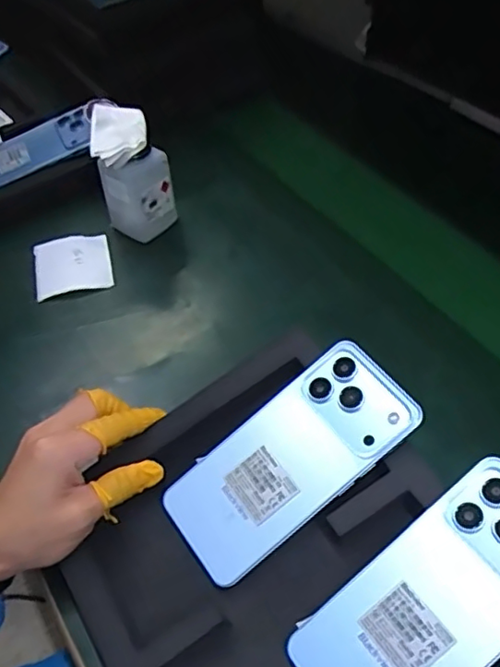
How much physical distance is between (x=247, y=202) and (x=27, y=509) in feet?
1.313

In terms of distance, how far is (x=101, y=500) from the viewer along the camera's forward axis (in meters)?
0.363

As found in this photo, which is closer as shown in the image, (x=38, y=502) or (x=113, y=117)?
(x=38, y=502)

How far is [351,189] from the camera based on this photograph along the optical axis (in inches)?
27.88

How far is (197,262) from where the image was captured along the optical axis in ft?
1.877

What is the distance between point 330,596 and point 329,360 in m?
0.145

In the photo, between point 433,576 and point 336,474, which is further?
point 336,474

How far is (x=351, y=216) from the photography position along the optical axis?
2.296ft

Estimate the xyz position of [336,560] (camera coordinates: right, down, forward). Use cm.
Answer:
(5.0, 13.3, 33.7)

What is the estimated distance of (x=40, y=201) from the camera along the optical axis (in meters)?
0.623

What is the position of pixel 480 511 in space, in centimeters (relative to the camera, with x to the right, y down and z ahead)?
(12.7, 9.9, 32.2)

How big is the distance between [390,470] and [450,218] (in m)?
0.416

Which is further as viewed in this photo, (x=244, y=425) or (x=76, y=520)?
(x=244, y=425)

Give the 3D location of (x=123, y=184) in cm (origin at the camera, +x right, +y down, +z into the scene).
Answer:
(-11.7, -13.6, 55.8)

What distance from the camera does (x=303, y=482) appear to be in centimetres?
36.2

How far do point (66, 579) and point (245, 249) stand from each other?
0.335m

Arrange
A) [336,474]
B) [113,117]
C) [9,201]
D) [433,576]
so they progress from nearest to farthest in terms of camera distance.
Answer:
[433,576]
[336,474]
[113,117]
[9,201]

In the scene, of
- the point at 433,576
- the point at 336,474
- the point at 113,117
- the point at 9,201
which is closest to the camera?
the point at 433,576

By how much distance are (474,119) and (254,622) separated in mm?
609

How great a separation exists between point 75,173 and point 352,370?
0.395m

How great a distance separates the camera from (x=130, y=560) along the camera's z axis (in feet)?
1.192

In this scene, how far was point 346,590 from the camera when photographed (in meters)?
0.327

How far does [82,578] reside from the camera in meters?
0.355
